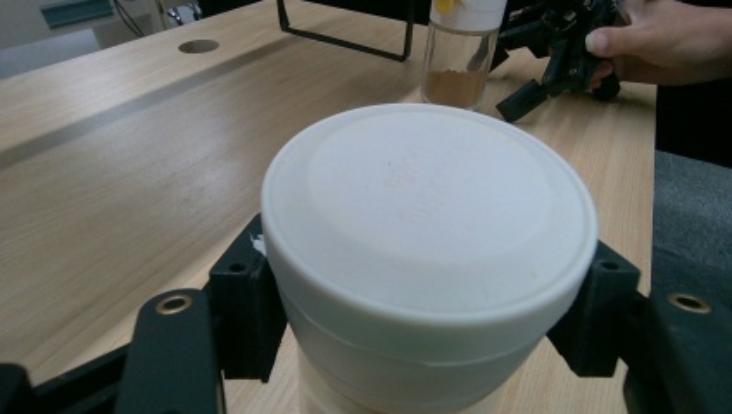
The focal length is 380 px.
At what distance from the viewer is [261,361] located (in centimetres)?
7.7

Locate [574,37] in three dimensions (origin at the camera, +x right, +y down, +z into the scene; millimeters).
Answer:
(195, -160, 349)

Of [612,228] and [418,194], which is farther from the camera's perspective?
[612,228]

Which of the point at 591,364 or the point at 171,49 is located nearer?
the point at 591,364

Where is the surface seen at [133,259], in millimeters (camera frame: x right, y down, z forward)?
(-145, 33, 233)

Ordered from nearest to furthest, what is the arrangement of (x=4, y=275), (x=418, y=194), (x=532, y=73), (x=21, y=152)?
(x=418, y=194)
(x=4, y=275)
(x=21, y=152)
(x=532, y=73)

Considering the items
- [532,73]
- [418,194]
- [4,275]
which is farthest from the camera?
[532,73]

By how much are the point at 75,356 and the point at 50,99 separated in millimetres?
333

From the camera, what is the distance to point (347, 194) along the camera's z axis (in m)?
0.07

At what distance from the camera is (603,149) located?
0.33 metres

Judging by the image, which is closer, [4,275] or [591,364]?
[591,364]

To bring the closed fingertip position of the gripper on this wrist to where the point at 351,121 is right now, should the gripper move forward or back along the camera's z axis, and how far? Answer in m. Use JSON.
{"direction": "back", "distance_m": 0.026}

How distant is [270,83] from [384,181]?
0.40 metres

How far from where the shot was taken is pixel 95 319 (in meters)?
0.20

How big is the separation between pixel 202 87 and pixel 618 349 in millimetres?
447

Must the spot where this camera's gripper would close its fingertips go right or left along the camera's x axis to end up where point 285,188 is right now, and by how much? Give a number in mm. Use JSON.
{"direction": "left", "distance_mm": 25}

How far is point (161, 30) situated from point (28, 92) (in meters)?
1.27

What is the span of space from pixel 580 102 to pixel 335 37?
341 millimetres

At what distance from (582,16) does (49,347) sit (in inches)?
18.20

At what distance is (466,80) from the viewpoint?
0.35 metres

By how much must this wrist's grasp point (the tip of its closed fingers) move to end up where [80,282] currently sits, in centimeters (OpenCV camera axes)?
(-17.8, 3.6, 10.5)

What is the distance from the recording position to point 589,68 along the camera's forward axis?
0.34m

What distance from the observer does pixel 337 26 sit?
58.4cm

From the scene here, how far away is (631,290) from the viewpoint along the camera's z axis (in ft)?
0.24

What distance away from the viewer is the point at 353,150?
81 millimetres

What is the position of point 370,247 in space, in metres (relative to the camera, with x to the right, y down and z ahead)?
(0.001, 0.007, 0.063)

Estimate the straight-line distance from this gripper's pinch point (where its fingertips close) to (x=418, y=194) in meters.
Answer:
0.04
